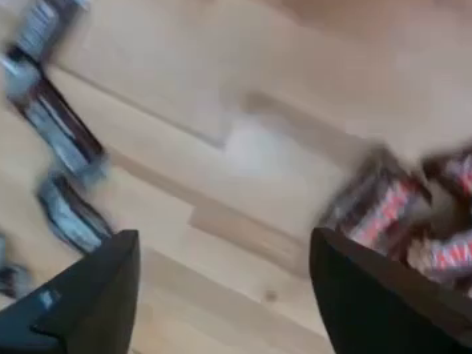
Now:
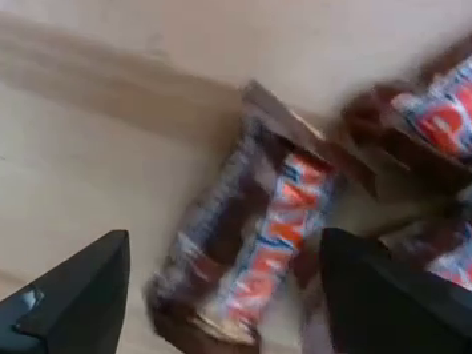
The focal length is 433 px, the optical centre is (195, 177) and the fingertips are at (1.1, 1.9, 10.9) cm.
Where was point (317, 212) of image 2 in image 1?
[402, 207]
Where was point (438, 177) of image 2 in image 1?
[461, 200]
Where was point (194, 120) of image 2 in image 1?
[352, 156]
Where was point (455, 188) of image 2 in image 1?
[468, 206]
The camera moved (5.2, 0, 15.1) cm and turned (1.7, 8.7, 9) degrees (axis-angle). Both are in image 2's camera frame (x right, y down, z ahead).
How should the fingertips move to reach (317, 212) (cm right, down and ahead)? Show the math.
In image 1: (402, 207)
Lens distortion: small, but the point shifts too little to triangulate reliably
Depth ≈ 11.0 cm
Right of the camera = (x − centre x) × depth ÷ focal length = (317 − 195) × 11.0 ÷ 433 = 3.1 cm
Down from the camera = (y − centre y) × depth ÷ focal length = (212 − 177) × 11.0 ÷ 433 = 0.9 cm
From the fingertips = (right, down, depth) − fingertips = (3.1, 0.9, 11.0) − (1.1, 1.9, 10.9) = (2.0, -1.0, 0.1) cm
Is that point where the fingertips would close? maybe
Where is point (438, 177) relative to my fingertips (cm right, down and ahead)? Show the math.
In image 1: (461, 200)
Lens distortion: too large to triangulate
Depth ≈ 10.7 cm
Right of the camera = (x − centre x) × depth ÷ focal length = (438 − 195) × 10.7 ÷ 433 = 6.0 cm
Down from the camera = (y − centre y) × depth ÷ focal length = (177 − 177) × 10.7 ÷ 433 = 0.0 cm
From the fingertips = (right, down, depth) − fingertips = (6.0, 0.0, 10.7) − (1.1, 1.9, 10.9) = (4.9, -1.9, -0.2) cm
Is that point where the fingertips would close? no
